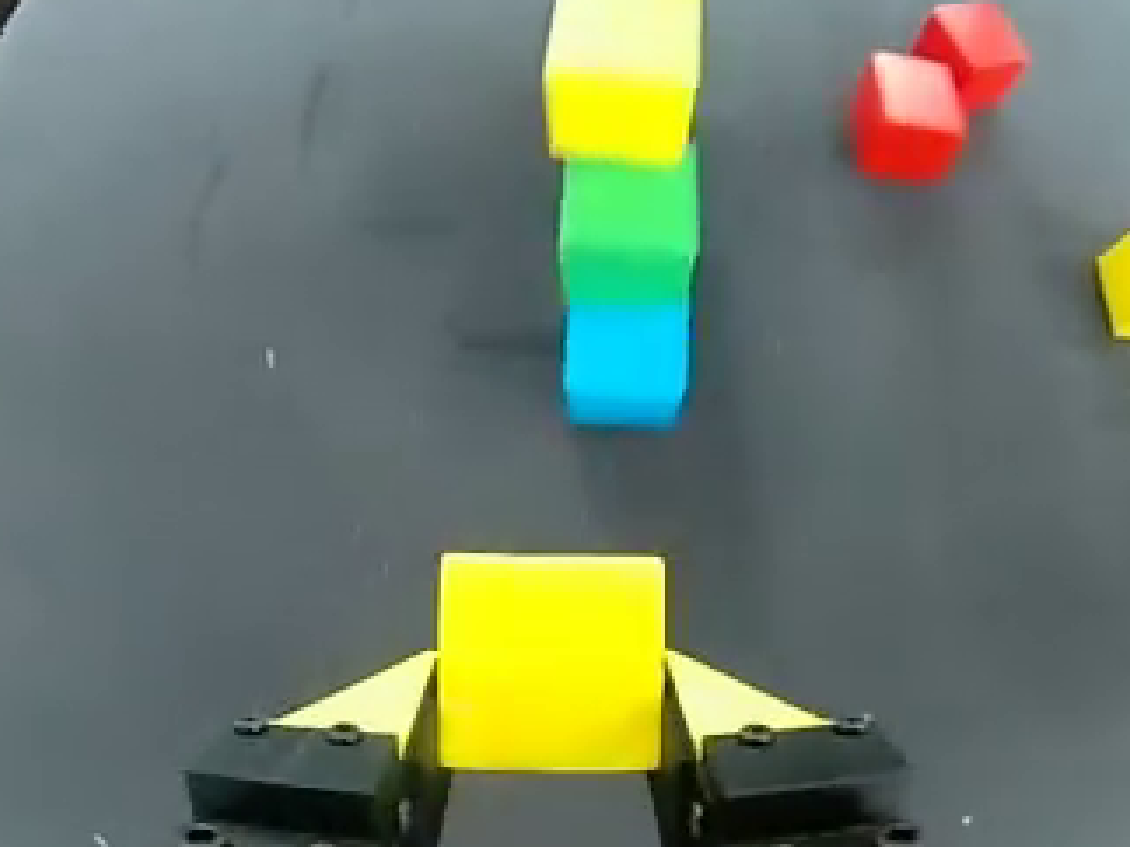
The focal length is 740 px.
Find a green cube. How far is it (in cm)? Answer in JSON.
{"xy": [627, 211], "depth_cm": 16.1}
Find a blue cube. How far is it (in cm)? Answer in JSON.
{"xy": [627, 351], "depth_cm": 18.2}
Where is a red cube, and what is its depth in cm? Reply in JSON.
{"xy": [907, 120], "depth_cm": 20.0}
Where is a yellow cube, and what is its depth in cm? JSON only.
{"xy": [551, 638], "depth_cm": 10.1}
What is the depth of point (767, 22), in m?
0.251
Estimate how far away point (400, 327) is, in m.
0.220
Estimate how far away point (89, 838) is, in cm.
17.3
